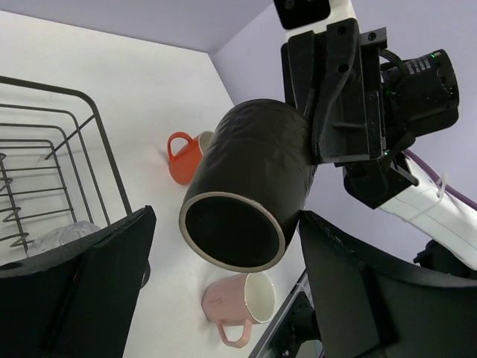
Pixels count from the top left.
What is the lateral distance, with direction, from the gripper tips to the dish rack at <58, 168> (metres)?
left 0.249

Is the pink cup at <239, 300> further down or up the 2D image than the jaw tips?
down

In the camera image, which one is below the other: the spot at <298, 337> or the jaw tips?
the spot at <298, 337>

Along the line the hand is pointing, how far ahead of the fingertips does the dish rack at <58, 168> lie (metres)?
0.188

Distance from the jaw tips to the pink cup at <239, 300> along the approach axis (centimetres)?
6.1

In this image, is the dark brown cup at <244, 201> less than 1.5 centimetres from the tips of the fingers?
no

